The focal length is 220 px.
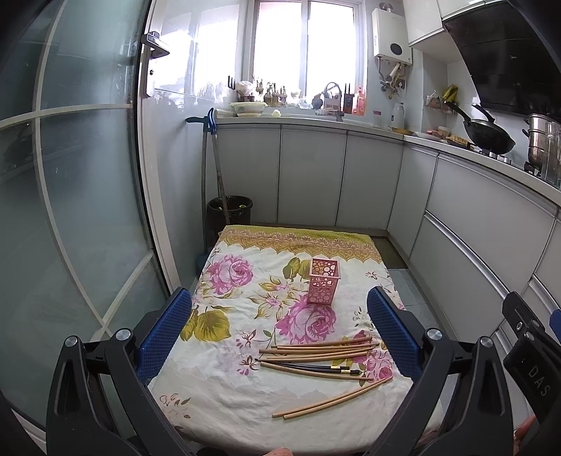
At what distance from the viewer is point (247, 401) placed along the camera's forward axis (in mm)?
305

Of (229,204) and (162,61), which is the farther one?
(229,204)

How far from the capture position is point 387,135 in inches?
45.84

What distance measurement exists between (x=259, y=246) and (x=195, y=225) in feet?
1.52

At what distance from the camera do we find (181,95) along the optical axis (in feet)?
2.36

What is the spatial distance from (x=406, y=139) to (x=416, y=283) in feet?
2.93

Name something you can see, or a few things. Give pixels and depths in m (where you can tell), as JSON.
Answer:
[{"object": "grey cabinets", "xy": [312, 175], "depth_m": 1.332}, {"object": "black bin", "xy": [230, 212]}, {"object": "pink cut-out holder", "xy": [323, 281], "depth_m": 0.516}, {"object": "flowered cloth", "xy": [224, 379], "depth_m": 0.343}]

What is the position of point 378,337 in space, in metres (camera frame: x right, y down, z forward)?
(0.240, 0.264, 0.444)

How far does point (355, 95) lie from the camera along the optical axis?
154.5cm

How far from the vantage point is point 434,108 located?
118.0 cm

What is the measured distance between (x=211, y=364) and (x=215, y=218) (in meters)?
0.89

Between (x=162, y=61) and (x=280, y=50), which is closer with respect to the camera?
(x=162, y=61)

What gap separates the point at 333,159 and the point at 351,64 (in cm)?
115.2

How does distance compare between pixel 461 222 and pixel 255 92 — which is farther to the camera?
pixel 255 92

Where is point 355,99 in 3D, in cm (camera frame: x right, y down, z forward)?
(65.1, -113.6, 157.0)

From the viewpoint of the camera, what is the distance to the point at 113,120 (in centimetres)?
28.9

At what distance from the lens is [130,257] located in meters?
0.41

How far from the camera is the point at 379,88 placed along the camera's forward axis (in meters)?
1.46
